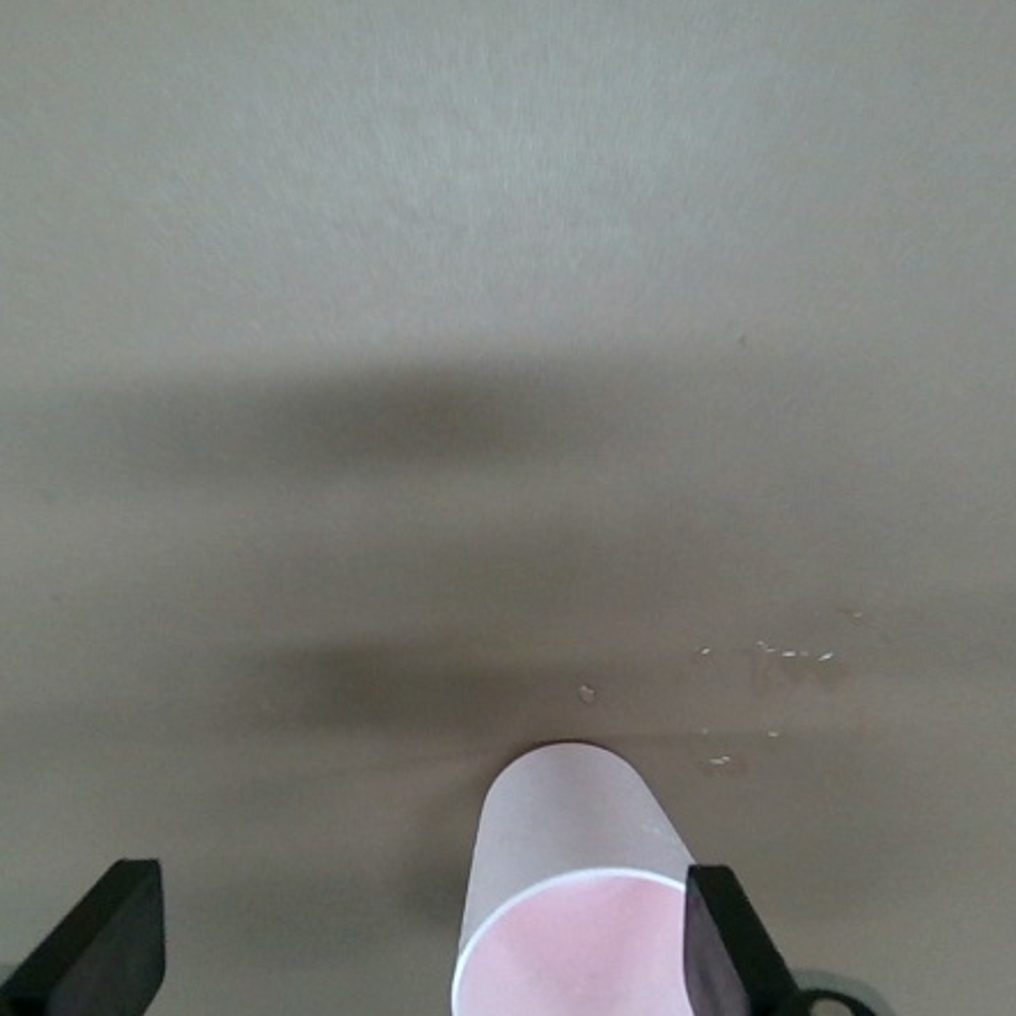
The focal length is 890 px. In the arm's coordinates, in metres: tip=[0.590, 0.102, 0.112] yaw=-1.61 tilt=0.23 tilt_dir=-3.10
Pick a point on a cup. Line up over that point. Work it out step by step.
Cup: pixel (535, 1003)
Spot straight below the gripper: (443, 631)
Gap right in the picture ≈ 0.025 m
Gap up in the picture ≈ -0.095 m
Picture right, in the arm's axes = (cos(yaw), sin(yaw)) = (cos(-1.61), sin(-1.61)) = (-0.039, -0.999)
Picture up, in the arm's axes = (-sin(yaw), cos(yaw)) = (0.999, -0.039)
Move = gap right × picture right + gap up × picture up = 0.025 × (-0.039, -0.999) + (-0.095) × (0.999, -0.039) = (-0.096, -0.021) m
Target = tip + move = (0.590, 0.102) + (-0.096, -0.021) = (0.494, 0.081) m
Distance to move = √((-0.096)² + (-0.021)²) = 0.098 m
Lined up before the move (within 0.02 m)? 0.098 ≥ 0.02, so no
